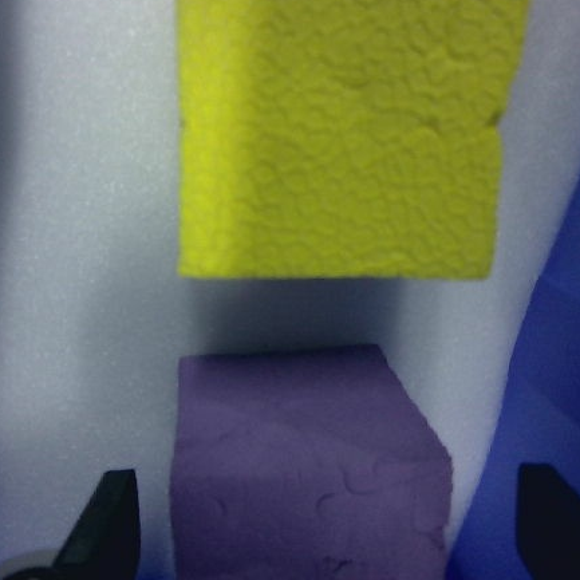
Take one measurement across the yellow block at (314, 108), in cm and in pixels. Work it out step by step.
Actual span ≈ 5.4 cm
Opposite edges: (181, 108), (505, 108)
Span in the image = 505 − 181 = 324 px
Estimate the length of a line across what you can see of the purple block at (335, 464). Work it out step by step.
Actual span ≈ 5.6 cm
Opposite edges: (173, 464), (450, 464)
Span in the image = 450 − 173 = 277 px
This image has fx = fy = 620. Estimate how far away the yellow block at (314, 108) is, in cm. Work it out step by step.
Depth = focal length × actual span / span in the image = 620 × 5.4 / 324 = 10.3 cm
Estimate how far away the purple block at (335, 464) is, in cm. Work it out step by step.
Depth = focal length × actual span / span in the image = 620 × 5.6 / 277 = 12.5 cm
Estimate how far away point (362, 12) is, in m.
0.099
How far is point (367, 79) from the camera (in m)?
0.102
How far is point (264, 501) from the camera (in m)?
0.125
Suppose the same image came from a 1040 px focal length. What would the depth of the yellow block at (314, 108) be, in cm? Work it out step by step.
Depth = focal length × actual span / span in the image = 1040 × 5.4 / 324 = 17.3 cm
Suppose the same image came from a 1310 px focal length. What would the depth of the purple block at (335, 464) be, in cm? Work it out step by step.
Depth = focal length × actual span / span in the image = 1310 × 5.6 / 277 = 26.5 cm
